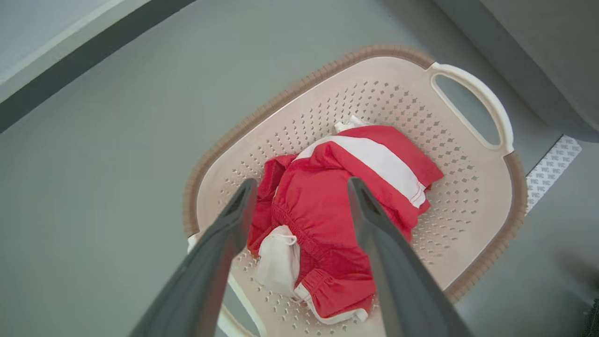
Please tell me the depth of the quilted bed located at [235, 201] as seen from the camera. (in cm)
not found
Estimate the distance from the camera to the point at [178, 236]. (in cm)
roughly 33.1 cm
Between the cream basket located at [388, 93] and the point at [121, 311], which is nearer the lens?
the cream basket located at [388, 93]
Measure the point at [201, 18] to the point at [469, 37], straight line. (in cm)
roughly 44.7 cm
